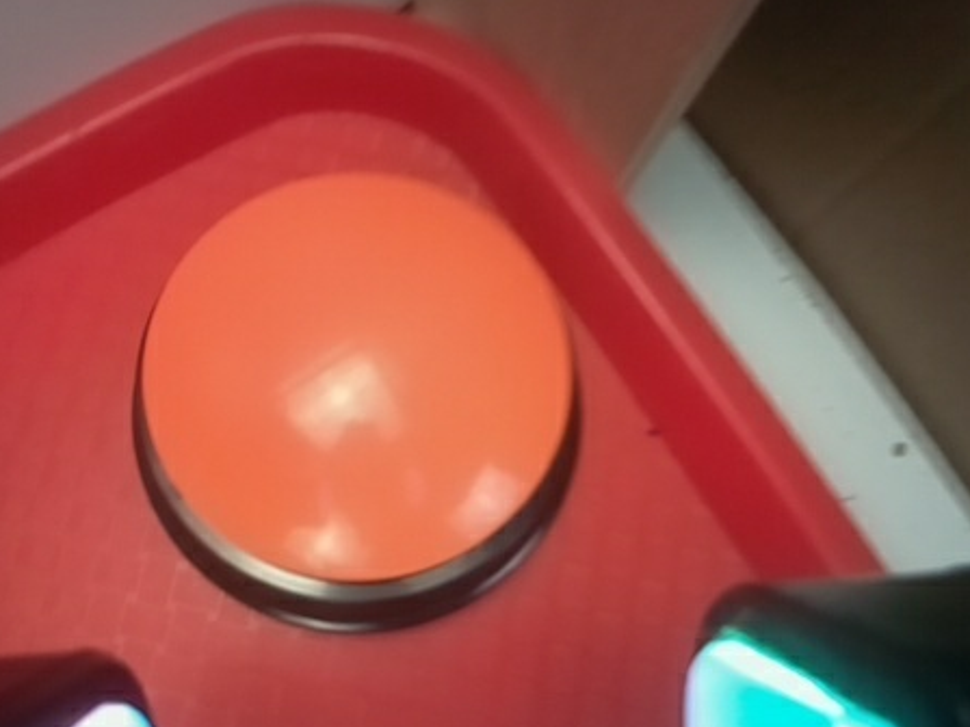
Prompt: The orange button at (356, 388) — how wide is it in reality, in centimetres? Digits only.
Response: 7.0

